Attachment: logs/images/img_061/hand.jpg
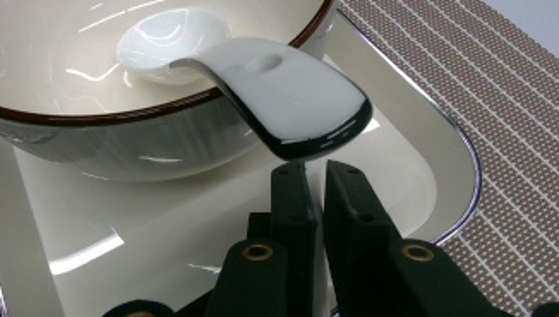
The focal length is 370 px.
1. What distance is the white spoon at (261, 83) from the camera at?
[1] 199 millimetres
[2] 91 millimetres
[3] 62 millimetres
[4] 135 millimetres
[3]
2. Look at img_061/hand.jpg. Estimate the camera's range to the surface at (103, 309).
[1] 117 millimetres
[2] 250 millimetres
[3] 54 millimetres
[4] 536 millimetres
[1]
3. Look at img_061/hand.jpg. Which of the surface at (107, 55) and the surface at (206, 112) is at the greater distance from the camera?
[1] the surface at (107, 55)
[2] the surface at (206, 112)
[1]
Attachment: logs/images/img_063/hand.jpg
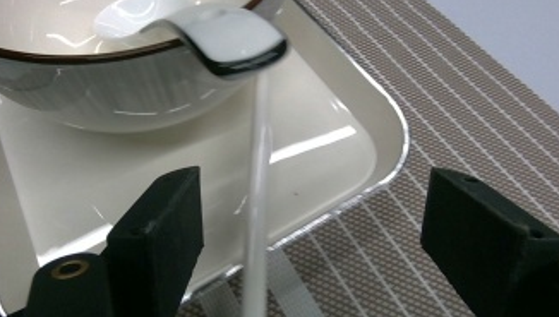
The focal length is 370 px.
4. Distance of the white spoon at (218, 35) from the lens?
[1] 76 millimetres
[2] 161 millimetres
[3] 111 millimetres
[1]
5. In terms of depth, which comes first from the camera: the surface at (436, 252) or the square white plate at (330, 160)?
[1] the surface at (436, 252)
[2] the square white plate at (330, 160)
[1]
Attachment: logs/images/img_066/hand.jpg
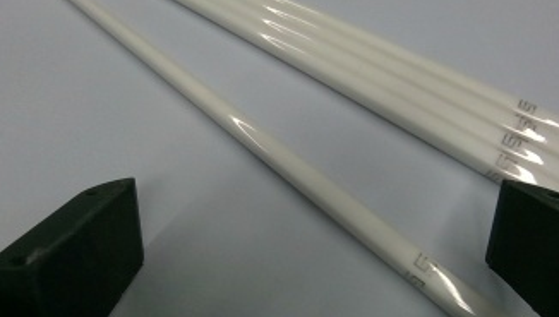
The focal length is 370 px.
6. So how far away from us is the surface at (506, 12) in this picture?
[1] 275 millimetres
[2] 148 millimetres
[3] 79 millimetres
[2]
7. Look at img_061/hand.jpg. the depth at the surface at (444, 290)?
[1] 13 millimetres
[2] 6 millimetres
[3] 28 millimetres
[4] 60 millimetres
[4]
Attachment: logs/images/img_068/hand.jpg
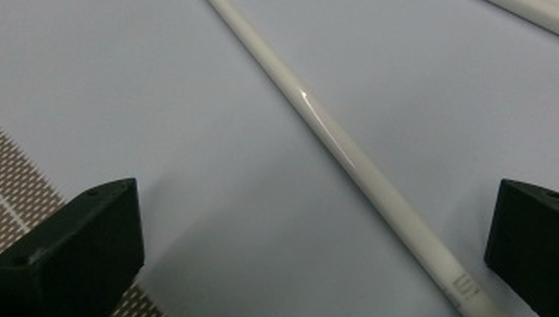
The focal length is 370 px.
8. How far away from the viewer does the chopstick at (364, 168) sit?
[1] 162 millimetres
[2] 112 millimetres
[2]
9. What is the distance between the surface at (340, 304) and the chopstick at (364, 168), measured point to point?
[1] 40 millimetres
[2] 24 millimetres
[1]
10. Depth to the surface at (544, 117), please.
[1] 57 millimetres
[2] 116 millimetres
[2]
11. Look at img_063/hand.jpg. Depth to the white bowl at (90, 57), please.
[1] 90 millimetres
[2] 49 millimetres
[1]
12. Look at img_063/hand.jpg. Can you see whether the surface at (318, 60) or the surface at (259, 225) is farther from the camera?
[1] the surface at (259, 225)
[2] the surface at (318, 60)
[2]
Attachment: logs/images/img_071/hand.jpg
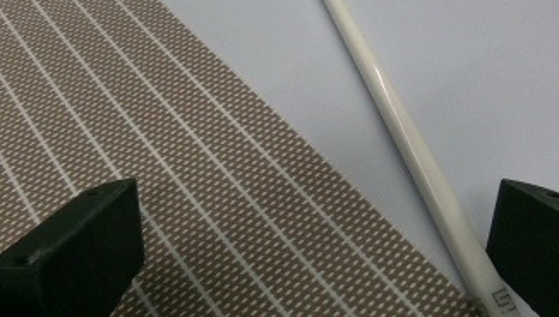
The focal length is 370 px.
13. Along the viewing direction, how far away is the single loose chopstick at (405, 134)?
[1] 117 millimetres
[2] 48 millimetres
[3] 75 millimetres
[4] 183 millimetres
[1]
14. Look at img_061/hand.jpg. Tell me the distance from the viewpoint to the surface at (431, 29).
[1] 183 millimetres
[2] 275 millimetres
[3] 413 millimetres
[1]
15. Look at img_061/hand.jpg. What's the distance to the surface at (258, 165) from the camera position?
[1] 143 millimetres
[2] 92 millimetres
[1]
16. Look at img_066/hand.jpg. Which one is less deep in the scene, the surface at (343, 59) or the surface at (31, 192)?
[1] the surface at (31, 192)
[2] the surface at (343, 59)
[1]
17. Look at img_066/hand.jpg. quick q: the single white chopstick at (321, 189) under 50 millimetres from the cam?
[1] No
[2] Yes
[1]
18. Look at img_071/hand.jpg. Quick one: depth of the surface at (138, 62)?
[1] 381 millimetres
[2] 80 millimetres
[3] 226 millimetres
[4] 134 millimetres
[4]
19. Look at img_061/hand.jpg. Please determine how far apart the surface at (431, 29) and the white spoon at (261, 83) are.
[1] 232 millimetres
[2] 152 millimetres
[2]
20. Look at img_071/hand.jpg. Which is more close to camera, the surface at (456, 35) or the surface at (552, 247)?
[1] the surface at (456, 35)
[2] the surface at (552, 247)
[2]
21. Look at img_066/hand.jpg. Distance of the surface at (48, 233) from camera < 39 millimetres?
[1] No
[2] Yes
[1]
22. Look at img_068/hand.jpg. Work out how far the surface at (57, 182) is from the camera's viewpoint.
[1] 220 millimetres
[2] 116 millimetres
[2]
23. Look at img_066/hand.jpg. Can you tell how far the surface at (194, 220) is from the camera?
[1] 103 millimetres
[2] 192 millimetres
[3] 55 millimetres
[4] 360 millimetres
[1]
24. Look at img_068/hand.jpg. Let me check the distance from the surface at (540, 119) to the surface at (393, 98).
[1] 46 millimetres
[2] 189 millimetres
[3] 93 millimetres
[1]
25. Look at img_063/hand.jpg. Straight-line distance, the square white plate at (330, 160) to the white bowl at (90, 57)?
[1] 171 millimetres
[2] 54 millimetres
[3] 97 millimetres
[3]
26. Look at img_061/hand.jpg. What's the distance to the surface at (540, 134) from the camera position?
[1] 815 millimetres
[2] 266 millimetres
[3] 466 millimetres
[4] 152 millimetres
[4]
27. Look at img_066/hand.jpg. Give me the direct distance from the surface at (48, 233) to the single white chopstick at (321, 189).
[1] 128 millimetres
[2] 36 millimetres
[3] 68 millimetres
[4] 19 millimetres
[3]
